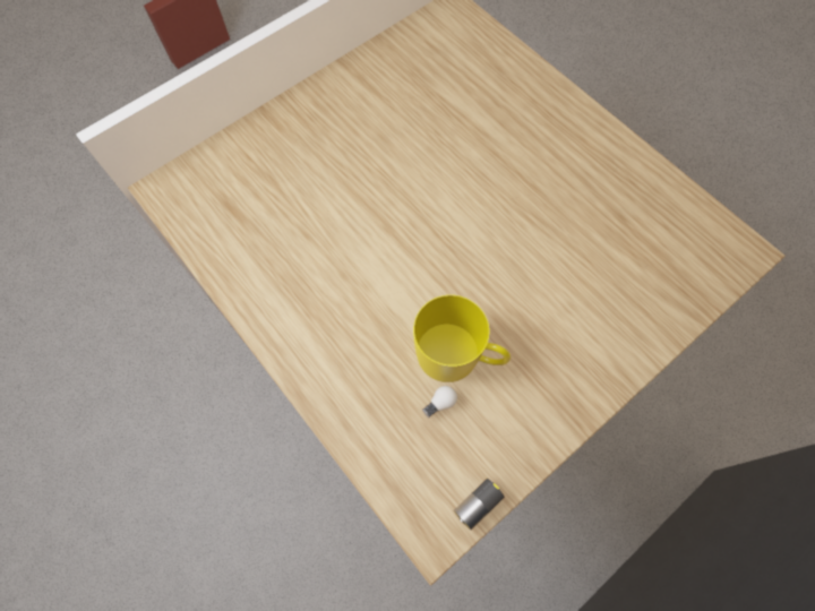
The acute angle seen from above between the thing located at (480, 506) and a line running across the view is 42°.
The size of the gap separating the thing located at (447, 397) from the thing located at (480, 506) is 10.4 centimetres.
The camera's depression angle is 67°.
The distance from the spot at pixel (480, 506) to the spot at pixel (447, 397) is 14.5 centimetres.
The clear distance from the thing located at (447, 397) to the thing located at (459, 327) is 0.8 centimetres.
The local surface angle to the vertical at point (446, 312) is 3°.
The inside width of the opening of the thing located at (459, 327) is 9.7 centimetres.
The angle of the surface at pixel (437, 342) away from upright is 90°.
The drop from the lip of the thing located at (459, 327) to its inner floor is 9.5 centimetres.
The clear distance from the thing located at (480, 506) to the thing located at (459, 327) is 13.7 centimetres.
